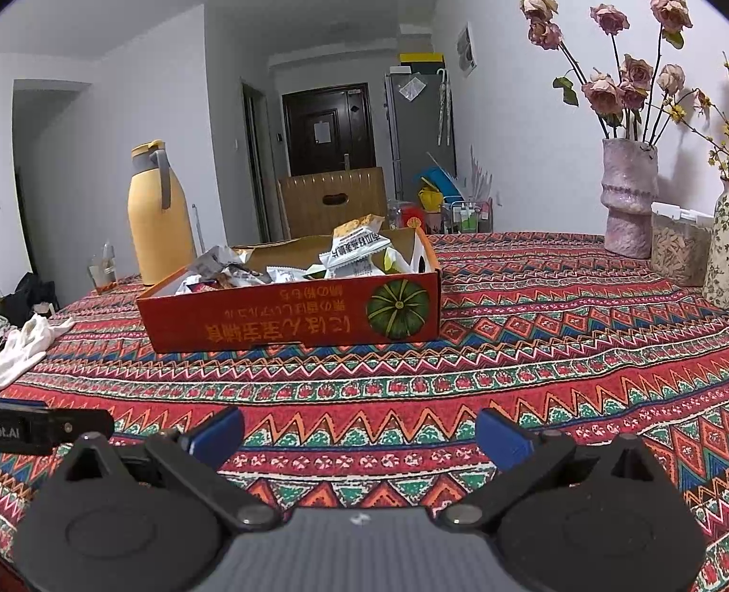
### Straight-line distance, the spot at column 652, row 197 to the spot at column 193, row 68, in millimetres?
3174 mm or so.

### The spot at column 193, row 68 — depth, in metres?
2.273 m, roughly.

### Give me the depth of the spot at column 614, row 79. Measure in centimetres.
It's 62.3 cm away.

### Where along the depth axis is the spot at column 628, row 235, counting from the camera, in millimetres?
554 mm, roughly.

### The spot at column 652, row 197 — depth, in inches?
19.6 in or so.

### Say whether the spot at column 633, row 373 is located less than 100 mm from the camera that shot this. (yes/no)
No

